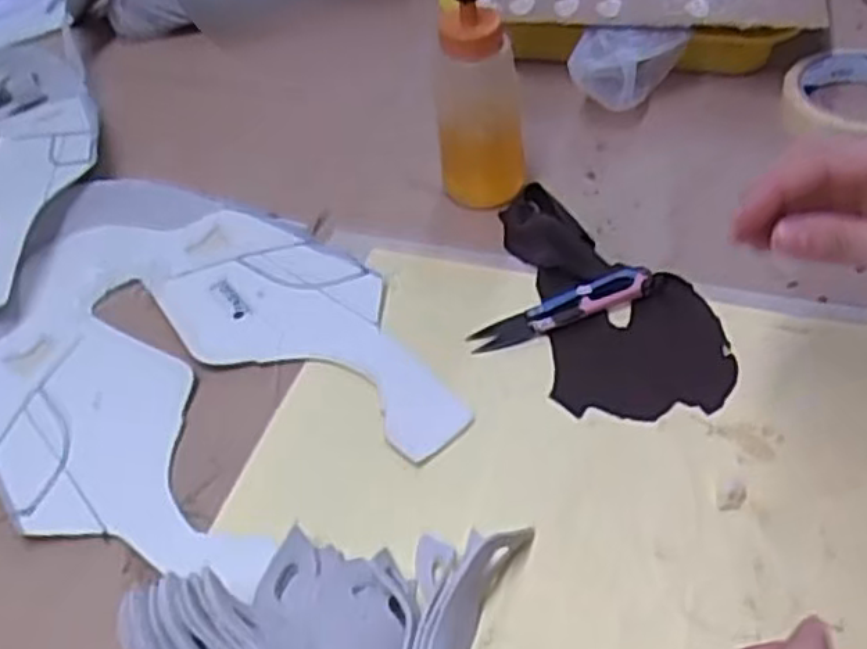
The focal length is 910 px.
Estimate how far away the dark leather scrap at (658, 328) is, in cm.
48.5
